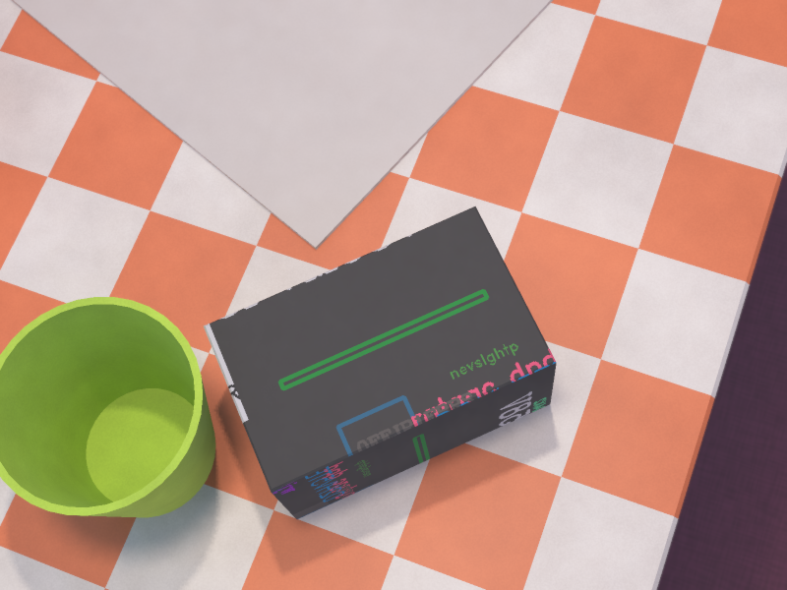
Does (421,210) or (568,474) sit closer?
(568,474)

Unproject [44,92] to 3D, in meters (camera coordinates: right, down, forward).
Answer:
(-0.171, -0.099, 0.598)

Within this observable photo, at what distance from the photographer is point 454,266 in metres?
0.481

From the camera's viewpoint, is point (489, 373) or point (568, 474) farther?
point (568, 474)

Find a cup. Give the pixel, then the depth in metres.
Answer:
[103, 412], 0.535 metres

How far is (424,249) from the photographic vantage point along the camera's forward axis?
19.08 inches

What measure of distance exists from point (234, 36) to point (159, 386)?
0.590 feet

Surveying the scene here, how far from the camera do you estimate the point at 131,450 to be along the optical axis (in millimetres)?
528

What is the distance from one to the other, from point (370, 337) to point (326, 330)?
18mm

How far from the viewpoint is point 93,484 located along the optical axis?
524mm

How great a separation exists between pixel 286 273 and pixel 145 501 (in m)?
0.139

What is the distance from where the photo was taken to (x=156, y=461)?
20.69 inches

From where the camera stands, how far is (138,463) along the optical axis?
52.6 centimetres

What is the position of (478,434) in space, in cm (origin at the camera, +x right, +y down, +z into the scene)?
(3.6, 5.9, 51.6)

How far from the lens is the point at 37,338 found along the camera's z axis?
1.560ft

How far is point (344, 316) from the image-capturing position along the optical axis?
47.8 centimetres

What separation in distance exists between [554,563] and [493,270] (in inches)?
4.92

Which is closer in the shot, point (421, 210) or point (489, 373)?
point (489, 373)
